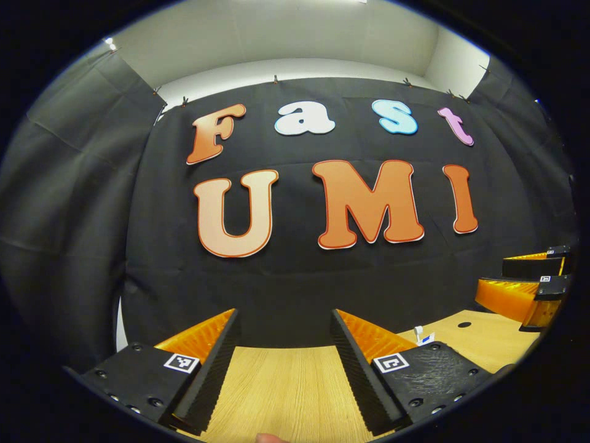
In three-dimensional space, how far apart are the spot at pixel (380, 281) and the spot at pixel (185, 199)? roughly 0.518 meters
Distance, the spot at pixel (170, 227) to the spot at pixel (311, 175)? roughly 0.383 meters
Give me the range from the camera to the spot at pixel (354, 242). roughly 0.391 meters
